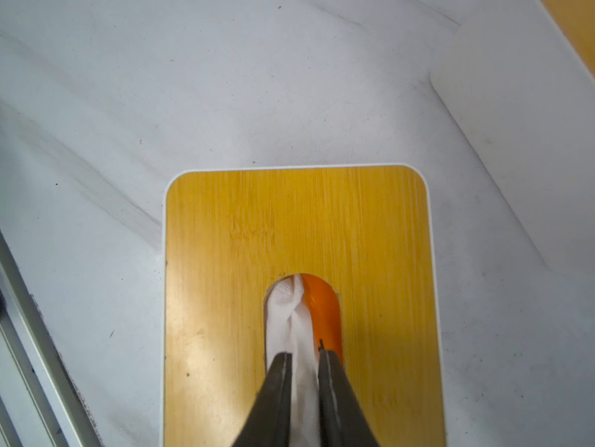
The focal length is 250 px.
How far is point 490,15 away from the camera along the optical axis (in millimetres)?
152

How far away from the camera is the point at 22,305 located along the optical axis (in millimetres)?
210

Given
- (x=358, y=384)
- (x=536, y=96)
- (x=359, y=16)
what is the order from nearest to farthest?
(x=358, y=384) → (x=536, y=96) → (x=359, y=16)

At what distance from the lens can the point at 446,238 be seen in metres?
0.215

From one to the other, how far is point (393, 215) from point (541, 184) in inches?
5.92

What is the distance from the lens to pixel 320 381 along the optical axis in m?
0.082

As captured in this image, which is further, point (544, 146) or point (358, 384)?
point (544, 146)

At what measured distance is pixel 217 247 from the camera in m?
0.117

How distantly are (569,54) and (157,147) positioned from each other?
28.7 cm

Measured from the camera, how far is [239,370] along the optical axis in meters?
0.112

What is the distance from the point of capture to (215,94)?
229 millimetres

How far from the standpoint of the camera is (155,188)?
22.0 cm

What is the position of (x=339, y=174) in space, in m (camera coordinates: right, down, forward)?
(0.021, -0.023, 0.122)

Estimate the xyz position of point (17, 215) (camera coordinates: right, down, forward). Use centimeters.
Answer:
(-23.4, -0.6, 21.6)

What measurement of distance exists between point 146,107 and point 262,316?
0.213 m

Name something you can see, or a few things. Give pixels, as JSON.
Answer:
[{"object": "tissue paper", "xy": [286, 317]}]

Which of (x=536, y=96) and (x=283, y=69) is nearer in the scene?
(x=536, y=96)

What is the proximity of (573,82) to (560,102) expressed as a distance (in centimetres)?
1.2
